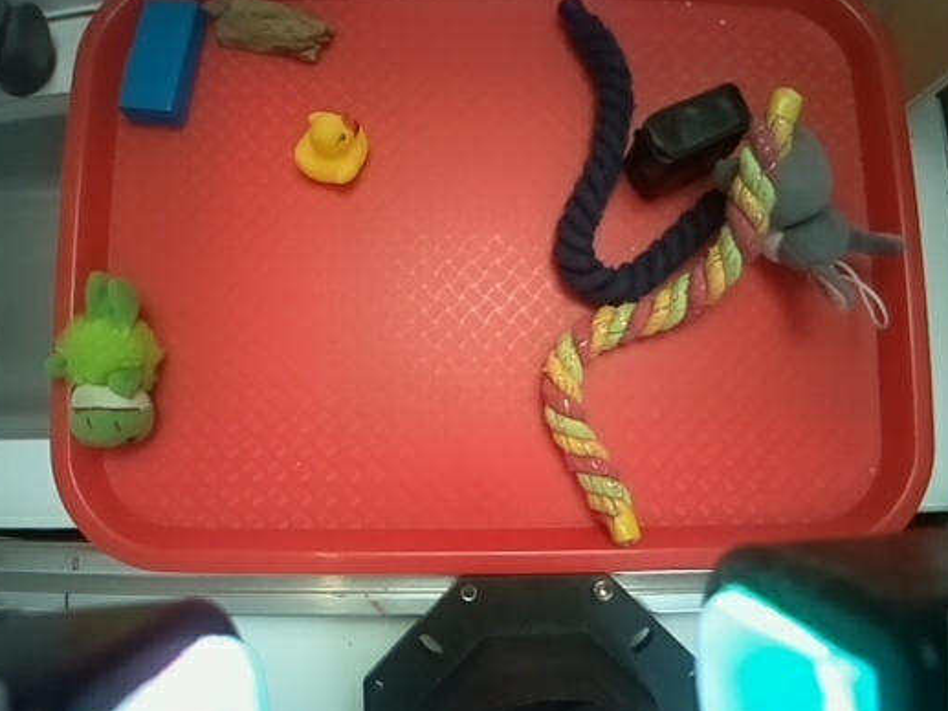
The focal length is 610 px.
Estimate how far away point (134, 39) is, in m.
0.275
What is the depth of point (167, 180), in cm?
28.1
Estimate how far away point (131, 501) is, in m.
0.274
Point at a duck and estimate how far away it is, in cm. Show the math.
Location: (332, 149)
Endpoints: (318, 183), (347, 117)
Apparent size = sqrt((347 - 318)**2 + (183 - 117)**2) = 72 px
Real size ~ 3.3 cm
Depth = focal length * real size / apparent size = 610 * 3.3 / 72 = 28.0 cm
